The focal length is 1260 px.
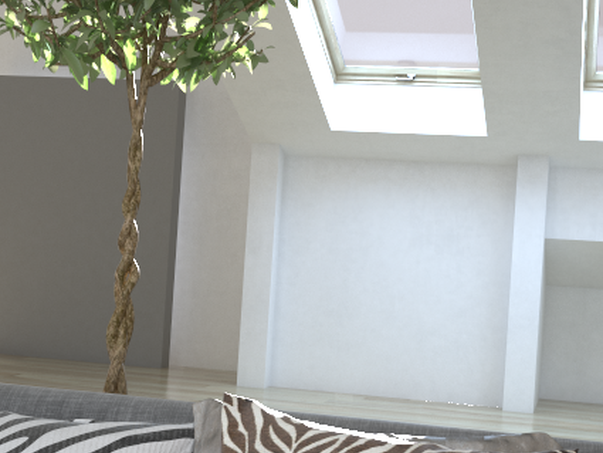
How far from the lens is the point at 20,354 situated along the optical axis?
394 inches

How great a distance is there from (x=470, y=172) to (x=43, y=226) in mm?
3488

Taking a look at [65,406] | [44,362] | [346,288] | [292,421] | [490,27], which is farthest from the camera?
[44,362]

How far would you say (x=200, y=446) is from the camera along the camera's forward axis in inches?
84.9

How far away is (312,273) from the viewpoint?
8.95 metres

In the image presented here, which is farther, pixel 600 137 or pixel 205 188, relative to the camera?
pixel 205 188

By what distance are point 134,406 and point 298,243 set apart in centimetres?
668

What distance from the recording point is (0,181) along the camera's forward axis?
10.1 metres

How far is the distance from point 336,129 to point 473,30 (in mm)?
1203

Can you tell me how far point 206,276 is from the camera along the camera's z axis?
10.0m

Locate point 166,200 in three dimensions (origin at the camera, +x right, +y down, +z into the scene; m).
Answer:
(-1.05, -0.20, 9.77)

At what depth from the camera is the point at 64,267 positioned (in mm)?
9943

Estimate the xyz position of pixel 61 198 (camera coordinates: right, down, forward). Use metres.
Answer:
(-1.91, -0.22, 9.97)

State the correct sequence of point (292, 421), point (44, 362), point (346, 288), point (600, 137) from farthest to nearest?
point (44, 362) → point (346, 288) → point (600, 137) → point (292, 421)

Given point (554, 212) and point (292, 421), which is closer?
point (292, 421)

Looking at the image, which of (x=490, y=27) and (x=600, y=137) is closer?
(x=490, y=27)

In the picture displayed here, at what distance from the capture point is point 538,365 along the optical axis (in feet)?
29.1

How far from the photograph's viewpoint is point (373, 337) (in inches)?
348

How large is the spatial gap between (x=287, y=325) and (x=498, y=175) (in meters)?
1.82

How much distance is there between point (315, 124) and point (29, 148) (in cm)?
276

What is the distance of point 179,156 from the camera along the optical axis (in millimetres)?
9883

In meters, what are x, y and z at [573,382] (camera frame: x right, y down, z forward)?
(2.01, 1.15, 9.35)

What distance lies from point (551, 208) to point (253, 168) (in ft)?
6.82
